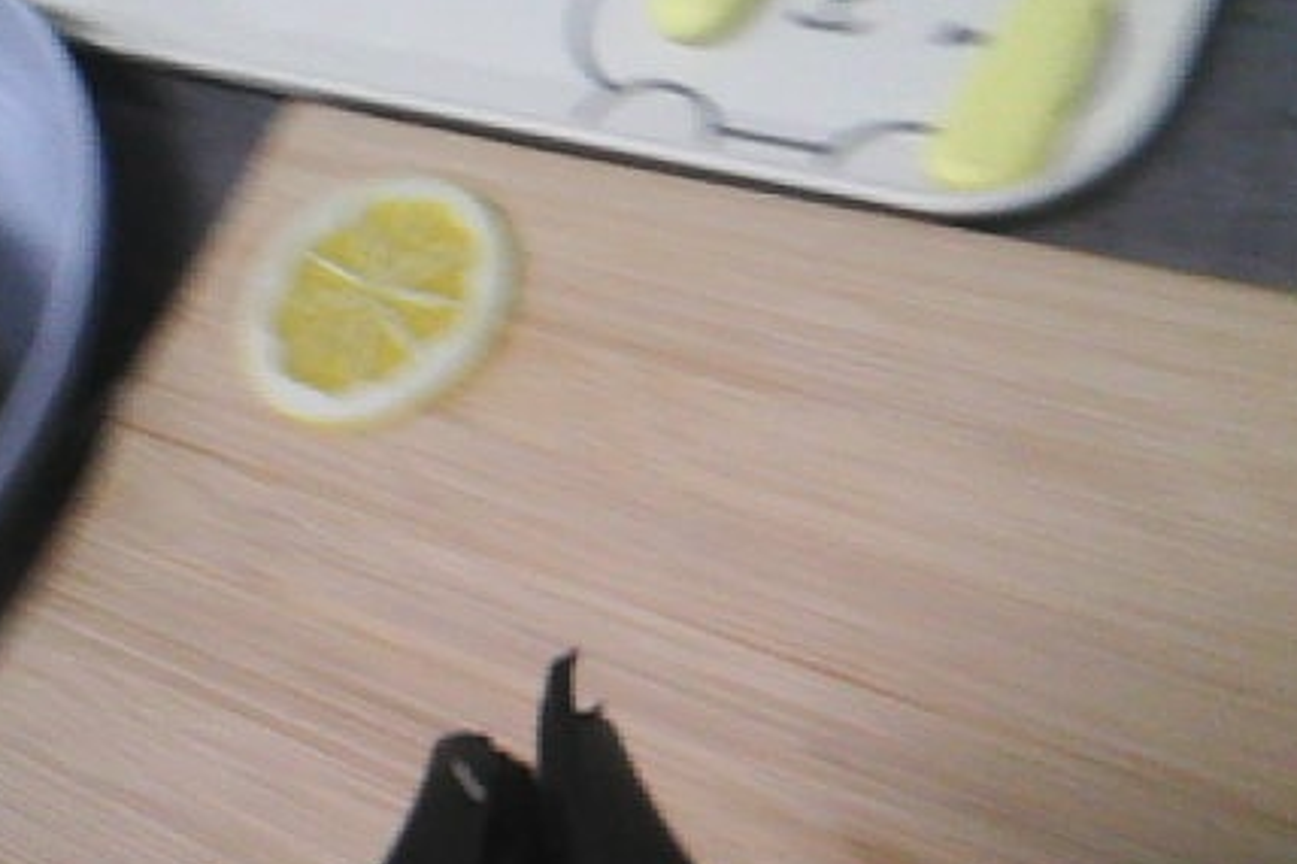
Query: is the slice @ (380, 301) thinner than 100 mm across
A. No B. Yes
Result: B.
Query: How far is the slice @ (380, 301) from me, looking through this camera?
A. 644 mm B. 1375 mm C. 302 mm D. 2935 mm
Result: C.
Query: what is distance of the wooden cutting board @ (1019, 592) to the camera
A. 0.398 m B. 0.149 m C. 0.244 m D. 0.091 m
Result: C.
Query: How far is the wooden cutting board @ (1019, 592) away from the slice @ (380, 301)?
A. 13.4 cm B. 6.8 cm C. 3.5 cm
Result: A.
